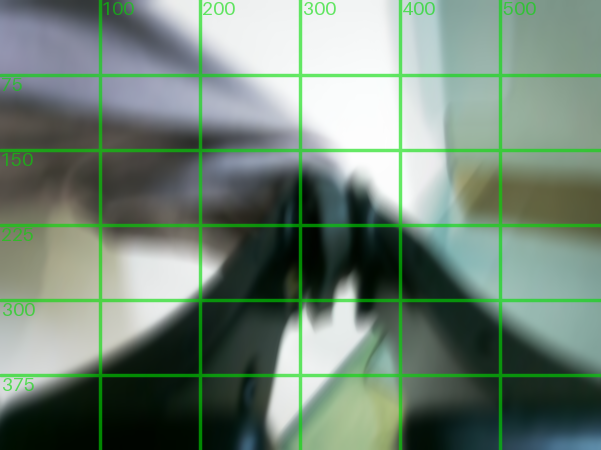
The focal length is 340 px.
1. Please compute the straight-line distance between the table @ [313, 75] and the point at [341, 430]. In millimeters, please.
approx. 489 millimetres
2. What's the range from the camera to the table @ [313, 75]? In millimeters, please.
approx. 347 millimetres
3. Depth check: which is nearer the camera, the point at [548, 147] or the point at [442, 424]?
the point at [442, 424]
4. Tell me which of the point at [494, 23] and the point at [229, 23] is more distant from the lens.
the point at [494, 23]
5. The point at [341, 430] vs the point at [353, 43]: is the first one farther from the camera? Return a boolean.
true
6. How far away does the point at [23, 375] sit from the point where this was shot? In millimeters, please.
approx. 246 millimetres
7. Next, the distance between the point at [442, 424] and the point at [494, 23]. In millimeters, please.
approx. 525 millimetres
